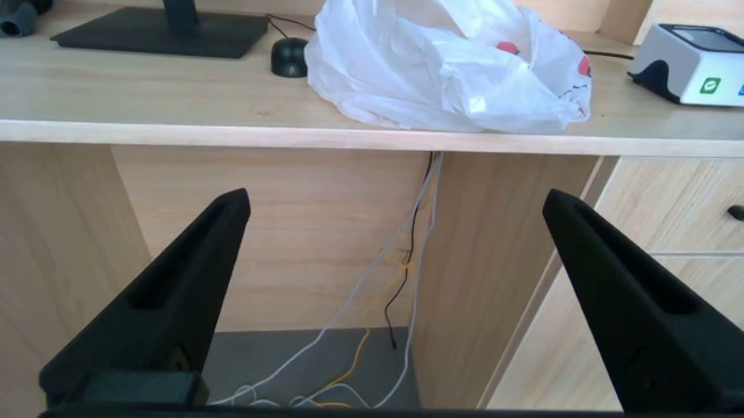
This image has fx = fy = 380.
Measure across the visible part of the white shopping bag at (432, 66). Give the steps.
Actual size ≈ 29.0 cm
Edges: (308, 66), (588, 66)
Size in the image = 588 − 308 = 280 px
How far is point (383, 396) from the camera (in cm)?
102.7
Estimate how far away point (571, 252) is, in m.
0.116
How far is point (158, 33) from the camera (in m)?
0.489
